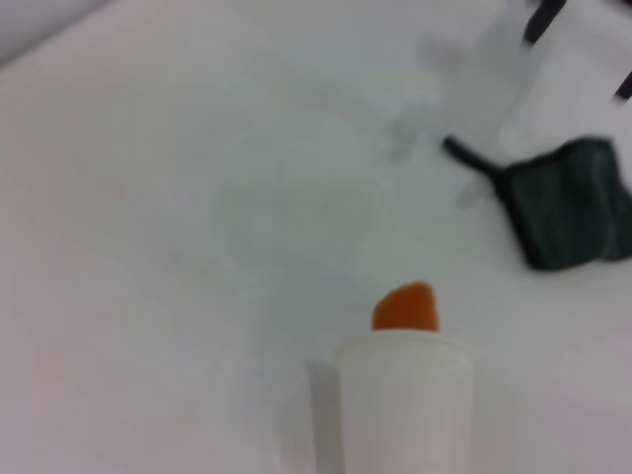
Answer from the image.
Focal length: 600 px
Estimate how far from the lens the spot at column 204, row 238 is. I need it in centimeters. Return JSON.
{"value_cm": 38.3}
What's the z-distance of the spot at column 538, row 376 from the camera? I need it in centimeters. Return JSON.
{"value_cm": 37.2}
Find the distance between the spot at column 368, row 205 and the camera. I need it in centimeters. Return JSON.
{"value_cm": 42.9}
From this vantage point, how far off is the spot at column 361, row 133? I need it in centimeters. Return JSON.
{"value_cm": 47.5}
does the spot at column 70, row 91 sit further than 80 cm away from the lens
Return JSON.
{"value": false}
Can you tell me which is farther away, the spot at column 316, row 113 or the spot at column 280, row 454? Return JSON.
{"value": "spot at column 316, row 113"}
